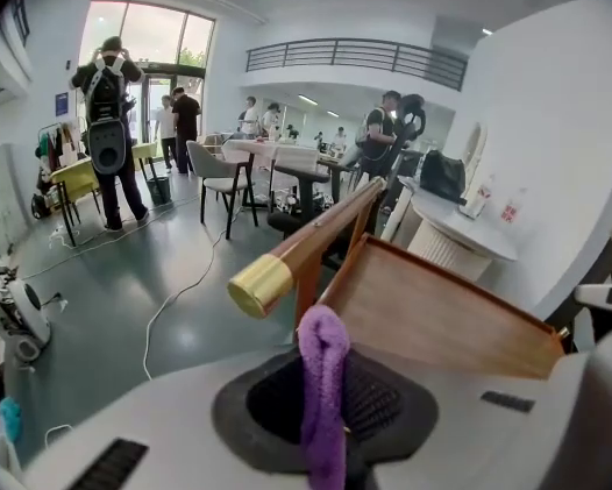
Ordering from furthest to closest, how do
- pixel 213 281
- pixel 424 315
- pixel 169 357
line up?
pixel 213 281, pixel 169 357, pixel 424 315

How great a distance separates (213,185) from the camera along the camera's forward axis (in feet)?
4.455

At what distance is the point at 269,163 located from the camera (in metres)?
1.429

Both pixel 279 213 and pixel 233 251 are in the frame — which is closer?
pixel 279 213

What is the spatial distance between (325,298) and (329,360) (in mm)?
165

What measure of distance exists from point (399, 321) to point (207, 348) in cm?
93.3

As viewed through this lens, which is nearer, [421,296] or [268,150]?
[421,296]

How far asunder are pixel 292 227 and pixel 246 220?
3.596ft

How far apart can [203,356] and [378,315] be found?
35.78 inches

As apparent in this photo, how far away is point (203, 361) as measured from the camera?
27.40 inches

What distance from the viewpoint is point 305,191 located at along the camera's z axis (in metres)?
0.736

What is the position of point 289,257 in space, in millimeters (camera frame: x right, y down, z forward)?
(-13, 10, 137)

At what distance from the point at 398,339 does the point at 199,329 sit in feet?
3.280

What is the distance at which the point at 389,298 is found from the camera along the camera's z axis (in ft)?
0.882

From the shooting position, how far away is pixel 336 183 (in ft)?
3.777

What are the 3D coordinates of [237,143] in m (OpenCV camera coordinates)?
(-0.639, -0.947, 1.475)

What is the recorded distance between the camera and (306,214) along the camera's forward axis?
782 mm

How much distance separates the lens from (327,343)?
0.088 m

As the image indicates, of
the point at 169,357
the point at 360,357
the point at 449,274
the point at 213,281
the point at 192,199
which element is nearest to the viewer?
the point at 360,357

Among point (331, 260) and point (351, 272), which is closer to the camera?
point (351, 272)

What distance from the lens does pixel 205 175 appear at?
1.213 m

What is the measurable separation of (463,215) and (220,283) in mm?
1367

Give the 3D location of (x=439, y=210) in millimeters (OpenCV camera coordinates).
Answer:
(434, -122, 479)
